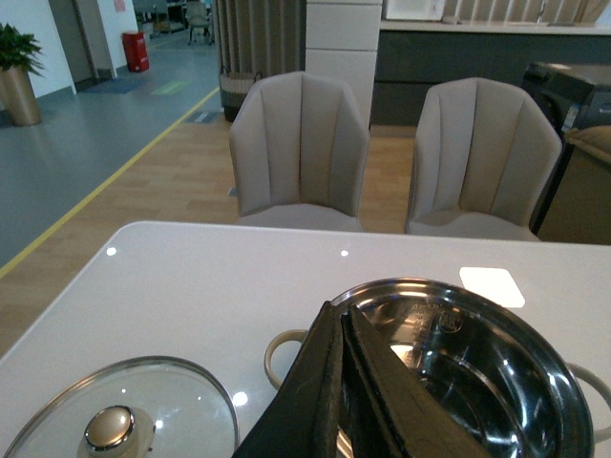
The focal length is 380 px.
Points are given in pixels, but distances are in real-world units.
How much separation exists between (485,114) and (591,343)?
975 mm

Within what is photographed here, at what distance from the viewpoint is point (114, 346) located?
534 mm

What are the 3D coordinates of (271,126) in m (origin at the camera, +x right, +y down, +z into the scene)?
(-0.117, -0.384, 1.360)

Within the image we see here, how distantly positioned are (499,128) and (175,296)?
1.215 meters

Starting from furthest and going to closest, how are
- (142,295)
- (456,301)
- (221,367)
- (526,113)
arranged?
(526,113) > (142,295) > (221,367) > (456,301)

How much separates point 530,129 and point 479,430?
1.198m

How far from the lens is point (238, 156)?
1.330m

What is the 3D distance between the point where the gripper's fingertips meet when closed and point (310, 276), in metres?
0.573

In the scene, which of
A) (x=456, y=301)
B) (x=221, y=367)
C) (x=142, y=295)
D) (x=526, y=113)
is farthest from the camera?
(x=526, y=113)

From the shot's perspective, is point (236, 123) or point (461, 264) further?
point (236, 123)

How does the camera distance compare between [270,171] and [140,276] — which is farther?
[270,171]

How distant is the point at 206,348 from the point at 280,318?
0.384 ft

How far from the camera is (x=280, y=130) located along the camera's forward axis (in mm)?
1371

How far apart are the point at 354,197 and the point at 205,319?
0.910 meters

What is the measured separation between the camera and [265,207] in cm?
148.6

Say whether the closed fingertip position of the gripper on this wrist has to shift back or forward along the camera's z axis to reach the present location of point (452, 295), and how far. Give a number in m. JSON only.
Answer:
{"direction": "forward", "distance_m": 0.320}

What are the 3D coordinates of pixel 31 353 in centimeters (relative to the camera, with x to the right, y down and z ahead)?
(-37.9, 16.6, 52.3)

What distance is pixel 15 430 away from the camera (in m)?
0.429

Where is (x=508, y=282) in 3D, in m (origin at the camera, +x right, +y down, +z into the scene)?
(0.357, 0.086, 0.663)

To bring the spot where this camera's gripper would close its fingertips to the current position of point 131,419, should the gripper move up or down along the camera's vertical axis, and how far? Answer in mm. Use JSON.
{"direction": "down", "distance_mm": 159}

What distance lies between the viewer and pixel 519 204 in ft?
4.475

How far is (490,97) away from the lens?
1.291 m

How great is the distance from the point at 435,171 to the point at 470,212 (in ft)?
0.828

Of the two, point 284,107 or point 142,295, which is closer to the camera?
point 142,295

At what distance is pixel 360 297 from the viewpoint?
413 mm

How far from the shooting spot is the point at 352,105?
4.237 feet

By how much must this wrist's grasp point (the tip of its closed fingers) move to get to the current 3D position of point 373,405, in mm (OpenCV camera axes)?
(4, 10, -32)
